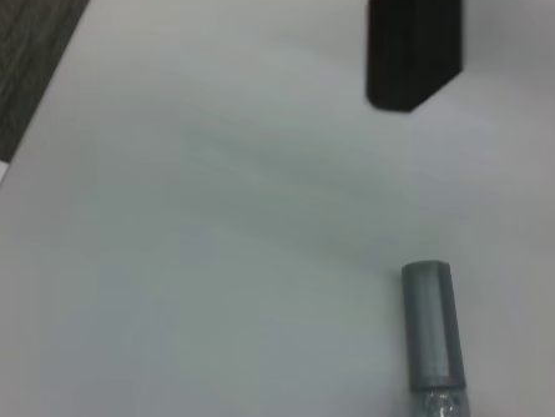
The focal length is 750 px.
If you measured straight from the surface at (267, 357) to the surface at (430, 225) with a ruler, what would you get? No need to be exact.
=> 6 centimetres
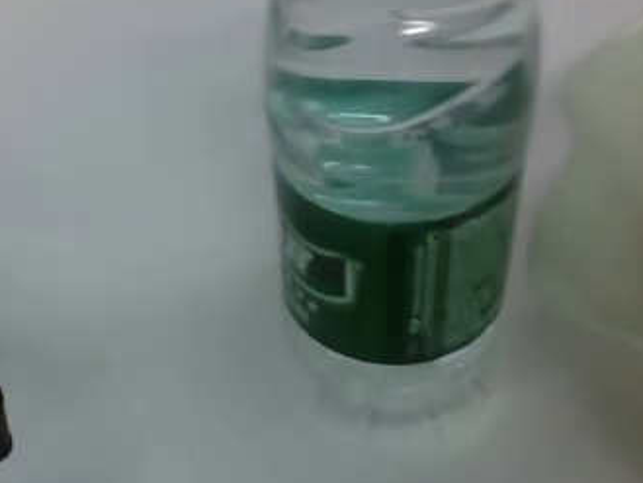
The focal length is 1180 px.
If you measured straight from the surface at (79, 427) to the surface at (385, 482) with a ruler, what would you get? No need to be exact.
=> 9 centimetres
